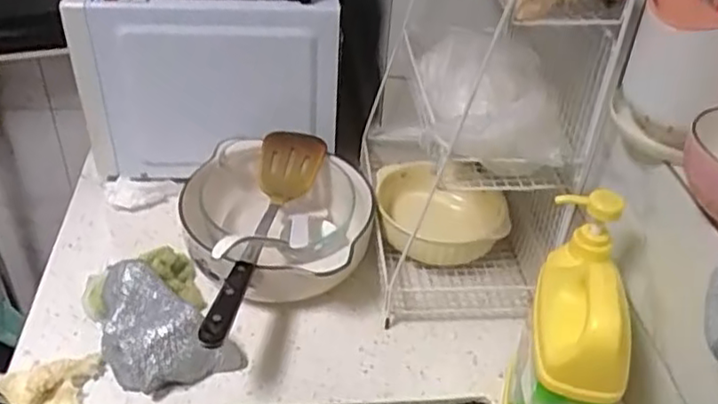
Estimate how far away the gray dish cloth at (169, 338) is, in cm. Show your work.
Edge pixels: (113, 264), (234, 371)
Real size ≈ 17.0 cm
Size in pixels = √((234 − 113)² + (371 − 264)²) = 162 px
Focal length ≈ 670 px
Depth = focal length × real size / size in pixels = 670 × 17.0 / 162 = 70.3 cm
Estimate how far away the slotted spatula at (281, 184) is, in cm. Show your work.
Edge pixels: (299, 132), (213, 348)
Real size ≈ 25.9 cm
Size in pixels = √((299 − 213)² + (348 − 132)²) = 232 px
Depth = focal length × real size / size in pixels = 670 × 25.9 / 232 = 74.8 cm
